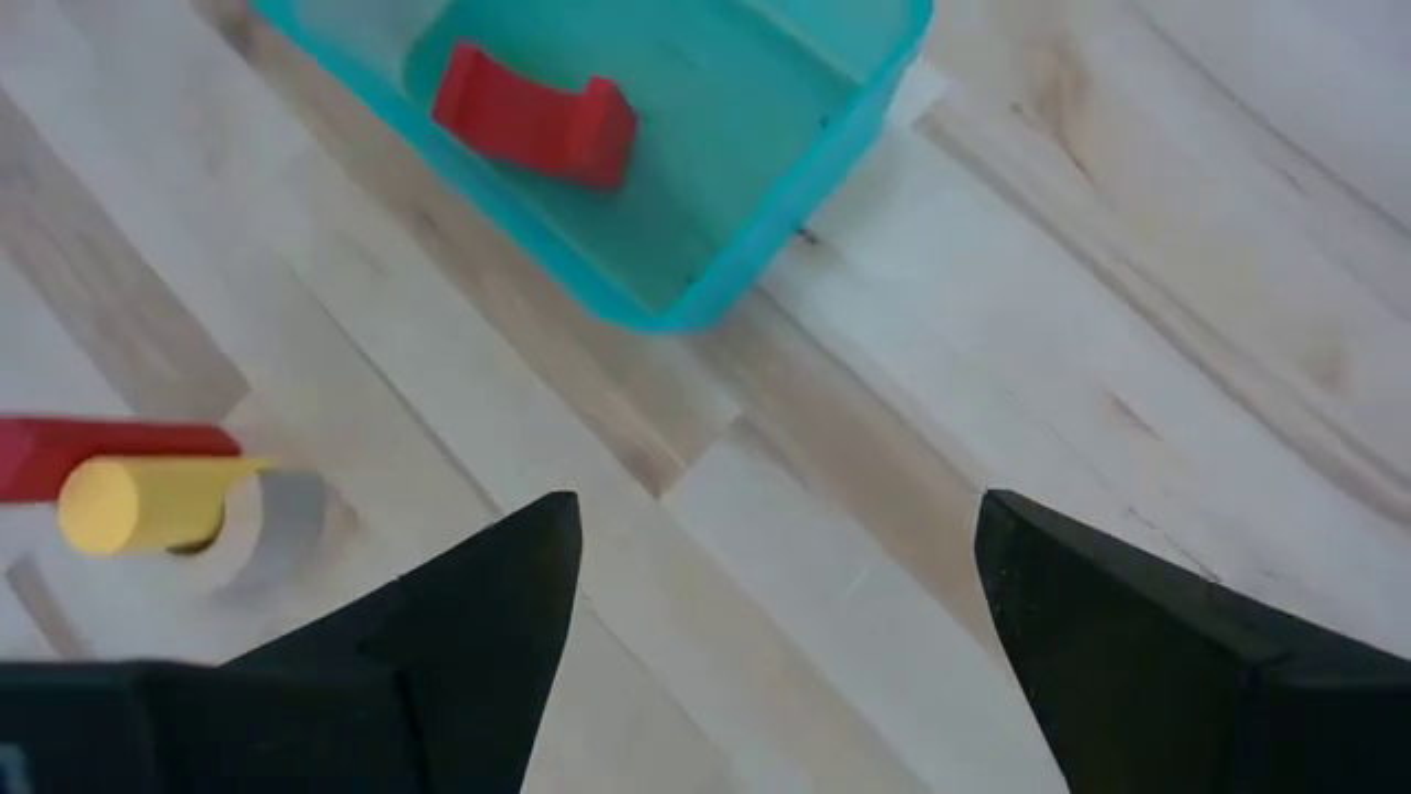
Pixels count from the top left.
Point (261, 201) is 0.000 metres above the table.
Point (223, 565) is 0.031 metres above the table.
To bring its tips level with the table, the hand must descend 0.134 metres.
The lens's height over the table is 0.244 metres.
